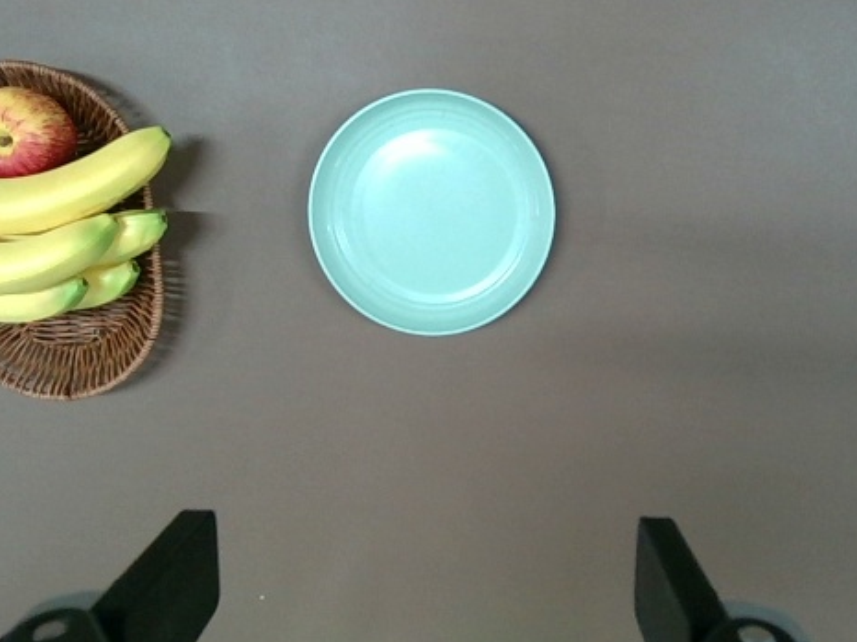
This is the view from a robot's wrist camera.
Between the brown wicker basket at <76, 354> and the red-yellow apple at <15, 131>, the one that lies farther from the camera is the brown wicker basket.
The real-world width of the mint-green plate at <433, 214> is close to one hundred ninety-seven millimetres.
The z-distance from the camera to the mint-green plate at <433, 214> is five hundred ninety-one millimetres.
